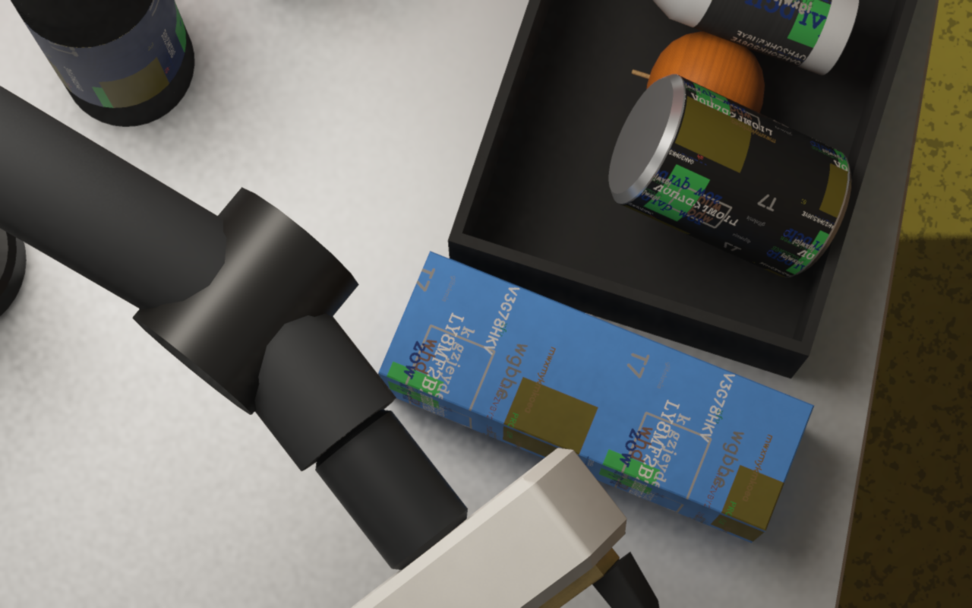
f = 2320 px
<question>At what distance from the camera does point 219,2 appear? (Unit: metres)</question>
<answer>about 1.34 metres</answer>
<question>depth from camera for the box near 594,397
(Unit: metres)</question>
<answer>about 1.22 metres</answer>
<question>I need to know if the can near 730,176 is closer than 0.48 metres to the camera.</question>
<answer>no</answer>
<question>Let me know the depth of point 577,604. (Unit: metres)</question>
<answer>about 1.27 metres</answer>
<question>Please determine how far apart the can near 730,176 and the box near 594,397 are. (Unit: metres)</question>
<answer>about 0.14 metres</answer>
